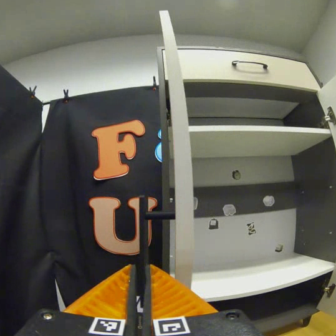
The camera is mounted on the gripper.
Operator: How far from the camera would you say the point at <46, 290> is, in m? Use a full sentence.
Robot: The point at <46, 290> has a depth from the camera of 0.679m.
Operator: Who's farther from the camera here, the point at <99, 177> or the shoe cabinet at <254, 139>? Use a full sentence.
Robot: Between the point at <99, 177> and the shoe cabinet at <254, 139>, the more distant from the lens is the point at <99, 177>.
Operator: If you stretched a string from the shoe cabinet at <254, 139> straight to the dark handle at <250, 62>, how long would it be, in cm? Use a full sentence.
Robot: In the real scene, the shoe cabinet at <254, 139> and the dark handle at <250, 62> are separated by 24.4cm, point to point.
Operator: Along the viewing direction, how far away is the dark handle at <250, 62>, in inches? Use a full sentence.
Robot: The dark handle at <250, 62> has a depth from the camera of 17.6in.
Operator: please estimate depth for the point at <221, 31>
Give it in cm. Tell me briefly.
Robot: Measured from the camera, the point at <221, 31> is 158.8cm away.
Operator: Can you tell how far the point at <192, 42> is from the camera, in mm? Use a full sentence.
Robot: The point at <192, 42> has a depth from the camera of 1621mm.
